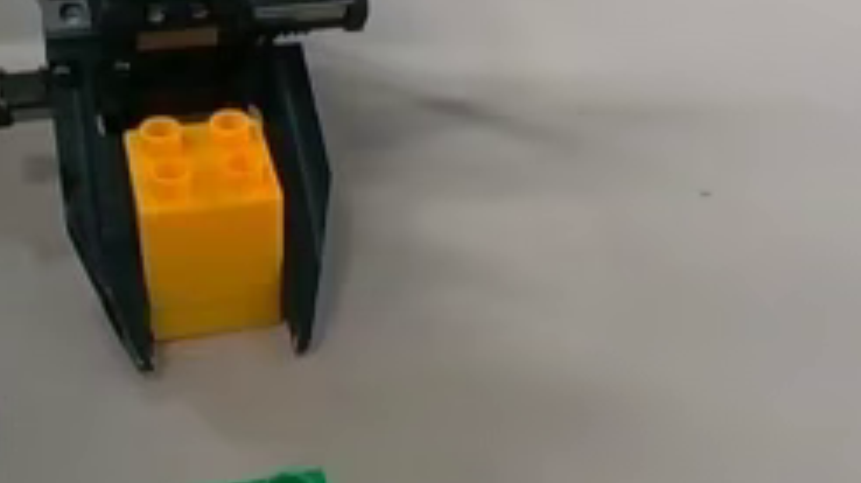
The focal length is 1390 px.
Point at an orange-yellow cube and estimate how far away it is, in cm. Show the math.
Location: (208, 197)
Endpoints: (197, 125), (227, 329)
Apparent span = √((227 − 197)² + (329 − 125)²) = 206 px
Physical span ≈ 4.6 cm
Distance from the camera = focal length × physical span / apparent span = 1390 × 4.6 / 206 = 31.0 cm
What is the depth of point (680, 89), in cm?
38.1
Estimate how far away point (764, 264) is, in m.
0.323
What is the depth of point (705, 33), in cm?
40.5
